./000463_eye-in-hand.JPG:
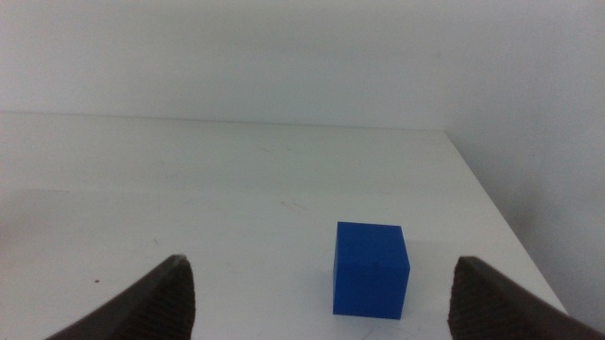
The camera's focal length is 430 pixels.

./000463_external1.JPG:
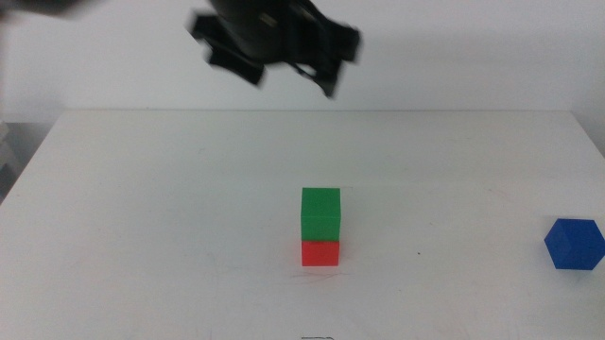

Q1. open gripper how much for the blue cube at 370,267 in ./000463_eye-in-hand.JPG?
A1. 5.0 cm.

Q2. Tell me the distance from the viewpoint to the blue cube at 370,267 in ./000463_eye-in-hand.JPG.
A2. 28.7 cm.

